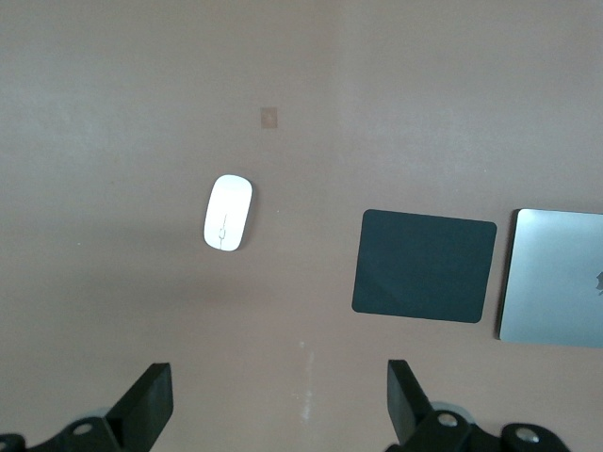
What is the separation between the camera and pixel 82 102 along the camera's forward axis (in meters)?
0.526

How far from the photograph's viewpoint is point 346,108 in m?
0.530

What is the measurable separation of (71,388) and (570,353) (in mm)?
810

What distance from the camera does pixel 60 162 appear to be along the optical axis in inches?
21.15

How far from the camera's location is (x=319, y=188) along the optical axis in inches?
21.50

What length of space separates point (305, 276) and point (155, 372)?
429 millimetres

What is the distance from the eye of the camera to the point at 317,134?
0.535 metres

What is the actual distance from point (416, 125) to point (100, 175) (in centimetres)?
47.5

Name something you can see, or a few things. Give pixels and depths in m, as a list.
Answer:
- mouse [228,213]: 0.533 m

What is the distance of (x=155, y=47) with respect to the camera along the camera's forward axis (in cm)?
51.6

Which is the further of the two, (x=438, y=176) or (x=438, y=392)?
(x=438, y=392)

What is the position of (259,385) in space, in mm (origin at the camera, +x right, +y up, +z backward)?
(-72, -251, -588)

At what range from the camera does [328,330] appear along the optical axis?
0.576 metres

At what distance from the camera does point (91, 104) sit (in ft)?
1.726

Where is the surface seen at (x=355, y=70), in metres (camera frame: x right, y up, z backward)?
(0.074, 0.230, -0.523)

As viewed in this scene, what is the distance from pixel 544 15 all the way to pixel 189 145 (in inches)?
21.25

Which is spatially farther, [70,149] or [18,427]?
[18,427]
